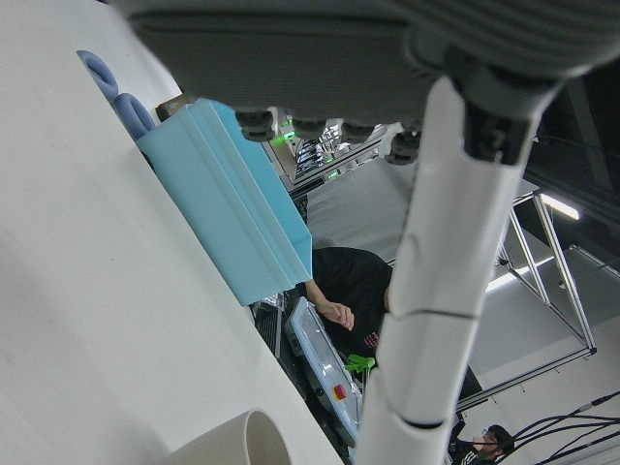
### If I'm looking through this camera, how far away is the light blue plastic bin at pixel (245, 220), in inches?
Roughly 26.5 inches.

